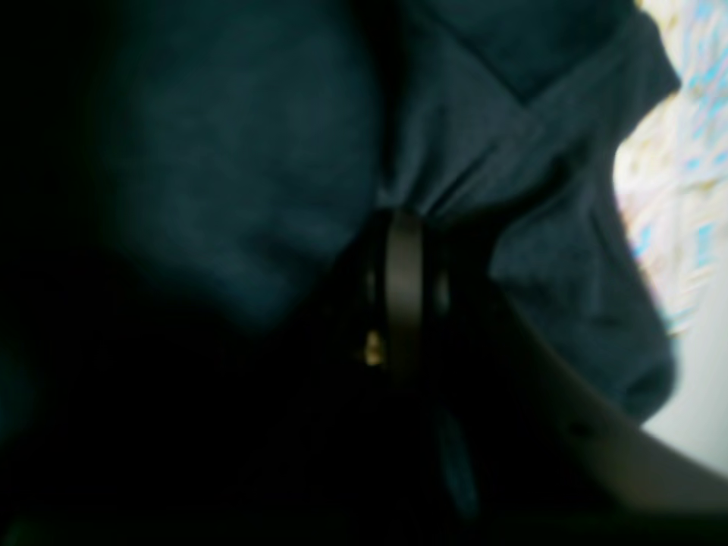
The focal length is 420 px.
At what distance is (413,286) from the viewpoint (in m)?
0.09

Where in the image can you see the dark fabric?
[514, 158]

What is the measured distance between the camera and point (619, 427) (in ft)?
0.17

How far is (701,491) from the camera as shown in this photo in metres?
0.04

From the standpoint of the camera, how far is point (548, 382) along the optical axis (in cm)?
6.2

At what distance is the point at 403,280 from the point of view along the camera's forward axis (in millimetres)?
92

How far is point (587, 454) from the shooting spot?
1.92 inches
